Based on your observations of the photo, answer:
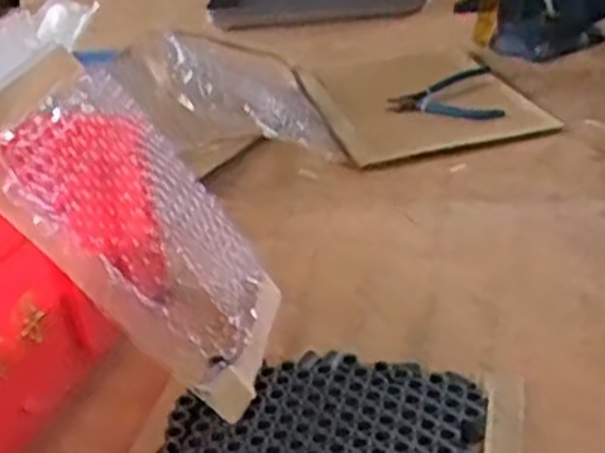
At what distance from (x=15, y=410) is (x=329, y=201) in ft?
1.282

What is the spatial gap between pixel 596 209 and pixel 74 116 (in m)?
0.470

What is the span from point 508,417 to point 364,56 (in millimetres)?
978

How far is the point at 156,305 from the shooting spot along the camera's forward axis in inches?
20.86

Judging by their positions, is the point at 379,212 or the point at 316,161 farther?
the point at 316,161

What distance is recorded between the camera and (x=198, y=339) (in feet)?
1.759

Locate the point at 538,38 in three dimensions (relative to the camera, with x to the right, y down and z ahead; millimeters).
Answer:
(352, -282, 1299)

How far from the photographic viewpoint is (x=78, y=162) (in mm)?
576

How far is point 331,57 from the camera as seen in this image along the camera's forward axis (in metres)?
1.475

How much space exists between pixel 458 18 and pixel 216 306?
2.903 feet

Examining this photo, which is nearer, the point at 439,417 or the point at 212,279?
the point at 439,417

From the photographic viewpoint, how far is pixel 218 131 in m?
0.939

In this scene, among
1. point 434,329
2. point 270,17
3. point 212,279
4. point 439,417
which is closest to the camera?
point 439,417

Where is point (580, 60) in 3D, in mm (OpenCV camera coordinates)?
(402, -240, 1259)

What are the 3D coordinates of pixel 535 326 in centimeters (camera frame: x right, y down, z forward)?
(17.0, 7.3, 63.4)

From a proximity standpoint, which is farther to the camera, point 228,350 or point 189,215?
point 189,215

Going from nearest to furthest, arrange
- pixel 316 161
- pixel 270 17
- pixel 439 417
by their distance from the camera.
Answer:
pixel 439 417
pixel 316 161
pixel 270 17

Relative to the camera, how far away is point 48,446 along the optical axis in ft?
1.884

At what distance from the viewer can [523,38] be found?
1310 millimetres

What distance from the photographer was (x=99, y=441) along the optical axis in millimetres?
570

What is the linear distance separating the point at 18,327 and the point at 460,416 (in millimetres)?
291

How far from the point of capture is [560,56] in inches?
51.16

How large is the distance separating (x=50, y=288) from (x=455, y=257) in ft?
1.109
